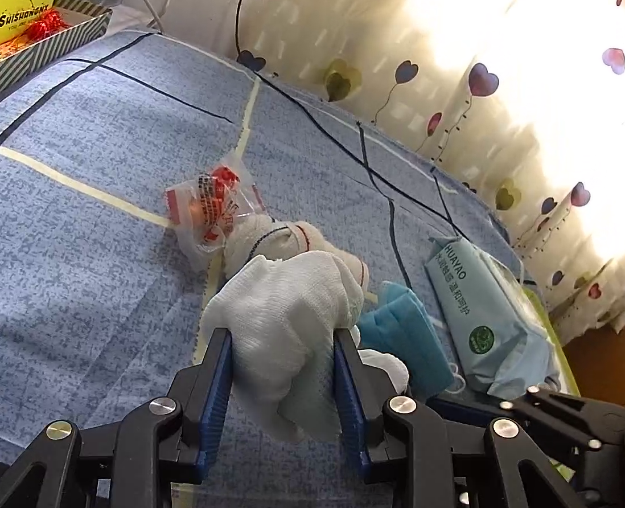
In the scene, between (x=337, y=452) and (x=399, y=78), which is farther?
(x=399, y=78)

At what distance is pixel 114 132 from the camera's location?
0.211m

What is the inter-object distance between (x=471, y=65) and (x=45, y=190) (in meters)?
0.672

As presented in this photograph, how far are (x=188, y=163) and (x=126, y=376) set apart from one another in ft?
0.544

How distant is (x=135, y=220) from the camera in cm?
18.2

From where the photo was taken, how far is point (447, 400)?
0.179m

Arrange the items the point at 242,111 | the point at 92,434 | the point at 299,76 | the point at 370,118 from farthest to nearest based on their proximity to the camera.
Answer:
the point at 370,118 > the point at 299,76 > the point at 242,111 > the point at 92,434

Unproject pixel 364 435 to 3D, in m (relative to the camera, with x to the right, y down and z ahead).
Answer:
(0.013, 0.042, 0.074)

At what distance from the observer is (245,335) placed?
10.7 centimetres

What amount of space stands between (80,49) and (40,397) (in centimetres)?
34.7

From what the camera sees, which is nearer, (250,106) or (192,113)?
(192,113)

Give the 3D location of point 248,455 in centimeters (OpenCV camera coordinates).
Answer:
(-2.7, 9.1, 13.7)

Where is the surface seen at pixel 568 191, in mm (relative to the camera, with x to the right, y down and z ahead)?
(602, -141, 644)

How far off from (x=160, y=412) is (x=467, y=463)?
74 millimetres

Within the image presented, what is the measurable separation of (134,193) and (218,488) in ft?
0.559

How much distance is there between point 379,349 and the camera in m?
0.190

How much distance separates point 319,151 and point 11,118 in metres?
0.313

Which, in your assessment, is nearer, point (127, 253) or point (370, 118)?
point (127, 253)

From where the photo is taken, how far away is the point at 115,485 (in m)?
0.048

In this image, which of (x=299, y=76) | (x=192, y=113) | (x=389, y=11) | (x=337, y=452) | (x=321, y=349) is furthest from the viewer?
(x=299, y=76)

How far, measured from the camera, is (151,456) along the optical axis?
5.8 cm

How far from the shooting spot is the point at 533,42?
481 mm

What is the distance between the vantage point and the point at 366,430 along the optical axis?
0.243 ft
